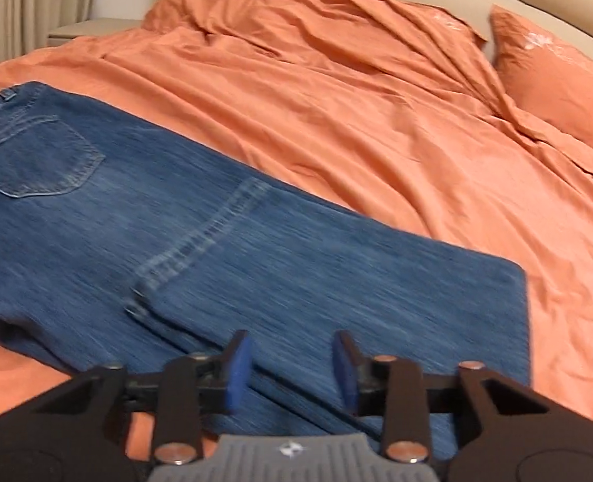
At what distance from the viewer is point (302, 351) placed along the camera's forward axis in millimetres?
234

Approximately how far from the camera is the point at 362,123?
0.570 metres

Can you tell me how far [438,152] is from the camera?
19.65 inches

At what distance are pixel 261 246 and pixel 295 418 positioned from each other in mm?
163

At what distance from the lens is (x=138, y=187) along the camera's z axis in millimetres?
341

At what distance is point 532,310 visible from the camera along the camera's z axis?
0.314 meters

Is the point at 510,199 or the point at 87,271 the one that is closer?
the point at 87,271

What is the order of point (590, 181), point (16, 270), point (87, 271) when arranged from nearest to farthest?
point (16, 270) < point (87, 271) < point (590, 181)

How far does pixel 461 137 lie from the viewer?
608mm

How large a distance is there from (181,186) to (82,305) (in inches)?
6.81

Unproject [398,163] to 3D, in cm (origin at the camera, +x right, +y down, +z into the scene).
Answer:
(12.2, -9.3, 45.3)

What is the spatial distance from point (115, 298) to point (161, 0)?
1.086 meters

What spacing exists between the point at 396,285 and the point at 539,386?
0.477 feet

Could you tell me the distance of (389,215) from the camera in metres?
0.378

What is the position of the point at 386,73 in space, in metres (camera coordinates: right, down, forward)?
(0.198, -0.366, 0.787)

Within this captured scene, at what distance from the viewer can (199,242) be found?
0.305 metres

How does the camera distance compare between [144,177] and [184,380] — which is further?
[144,177]

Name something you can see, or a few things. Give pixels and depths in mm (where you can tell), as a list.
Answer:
- orange bedsheet [351, 112]
- bedside table [87, 30]
- orange pillow [577, 91]: 797 mm
